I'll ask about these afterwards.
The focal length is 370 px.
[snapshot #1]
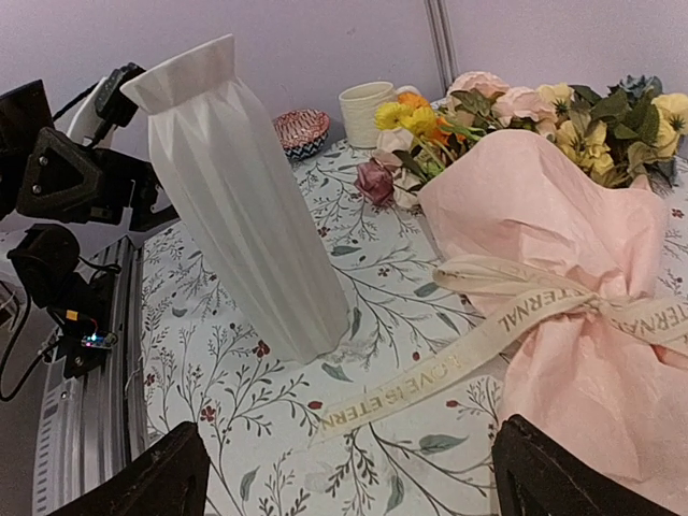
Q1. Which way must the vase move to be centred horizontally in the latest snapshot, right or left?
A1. Right.

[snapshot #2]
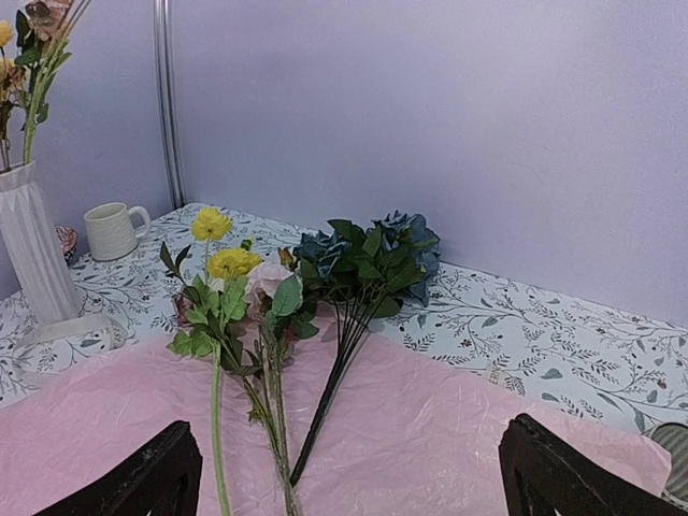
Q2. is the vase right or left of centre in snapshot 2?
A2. Left.

